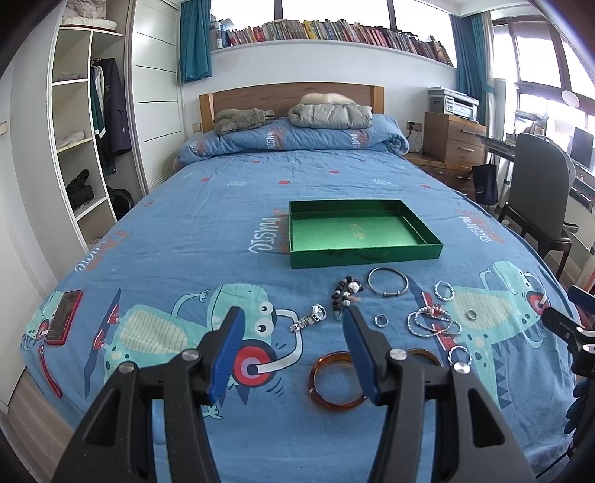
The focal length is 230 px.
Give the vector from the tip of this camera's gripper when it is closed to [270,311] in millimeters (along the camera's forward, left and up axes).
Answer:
(194, 35, -55)

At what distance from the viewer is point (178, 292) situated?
0.360 m

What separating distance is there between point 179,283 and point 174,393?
0.367 metres

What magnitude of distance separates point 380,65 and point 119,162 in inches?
87.20

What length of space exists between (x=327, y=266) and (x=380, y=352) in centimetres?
31.6

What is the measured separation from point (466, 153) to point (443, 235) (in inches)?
66.07

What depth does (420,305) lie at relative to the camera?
12.15 inches

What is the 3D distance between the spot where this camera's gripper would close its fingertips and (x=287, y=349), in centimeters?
17.1

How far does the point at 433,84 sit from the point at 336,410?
246.0 centimetres

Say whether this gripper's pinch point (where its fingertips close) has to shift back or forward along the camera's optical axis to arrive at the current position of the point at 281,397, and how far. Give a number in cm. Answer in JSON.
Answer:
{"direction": "forward", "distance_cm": 9.1}

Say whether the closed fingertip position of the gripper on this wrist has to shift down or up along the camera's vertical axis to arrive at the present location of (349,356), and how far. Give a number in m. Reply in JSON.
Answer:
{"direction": "down", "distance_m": 0.095}

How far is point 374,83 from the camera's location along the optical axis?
148.7 cm

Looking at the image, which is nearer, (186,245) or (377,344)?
(377,344)

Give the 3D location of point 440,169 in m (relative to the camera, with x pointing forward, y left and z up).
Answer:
(1.503, -1.191, 0.659)

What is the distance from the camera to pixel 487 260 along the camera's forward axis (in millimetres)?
372

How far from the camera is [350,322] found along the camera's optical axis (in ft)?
0.344

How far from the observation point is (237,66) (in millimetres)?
1423

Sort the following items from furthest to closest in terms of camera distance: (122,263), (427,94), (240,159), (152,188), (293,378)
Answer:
(427,94)
(152,188)
(240,159)
(122,263)
(293,378)

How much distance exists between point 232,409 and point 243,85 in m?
2.082

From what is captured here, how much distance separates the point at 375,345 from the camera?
3.22 inches

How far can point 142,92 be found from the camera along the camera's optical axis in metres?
1.028

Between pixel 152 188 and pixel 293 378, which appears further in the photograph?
pixel 152 188

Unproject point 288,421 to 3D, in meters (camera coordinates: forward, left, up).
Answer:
(0.198, 0.006, -0.186)

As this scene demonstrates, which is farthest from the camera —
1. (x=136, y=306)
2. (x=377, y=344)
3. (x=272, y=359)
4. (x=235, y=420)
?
(x=136, y=306)

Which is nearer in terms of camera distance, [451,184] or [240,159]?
[240,159]

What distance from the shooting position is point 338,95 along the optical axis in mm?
1347

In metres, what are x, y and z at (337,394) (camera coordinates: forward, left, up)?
(0.220, -0.049, -0.165)
